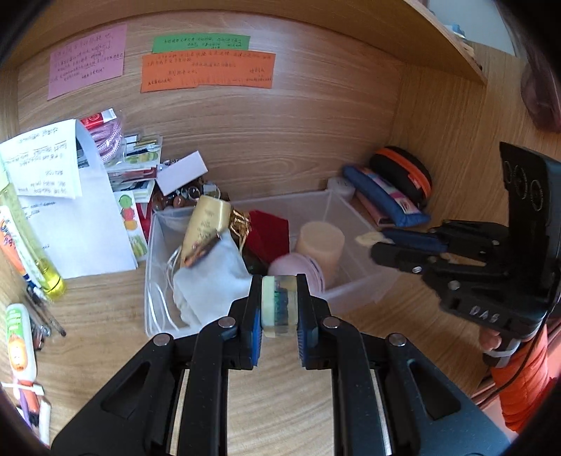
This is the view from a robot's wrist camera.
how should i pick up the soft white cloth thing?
pinch a fold and lift gently
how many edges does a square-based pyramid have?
a square-based pyramid has eight edges.
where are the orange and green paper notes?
they're stuck on the wooden panel above the bin, with the green one just above the orange one.
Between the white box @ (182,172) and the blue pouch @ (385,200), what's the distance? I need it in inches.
13.6 inches
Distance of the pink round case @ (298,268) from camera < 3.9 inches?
No
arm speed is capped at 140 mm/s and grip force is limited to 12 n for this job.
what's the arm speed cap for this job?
the arm speed is capped at 140 mm/s.
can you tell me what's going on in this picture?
a robot-style gripper is over a wooden desk with a clear bin of small items, some stationery and papers around it, and another black gripper reaching in from the right.
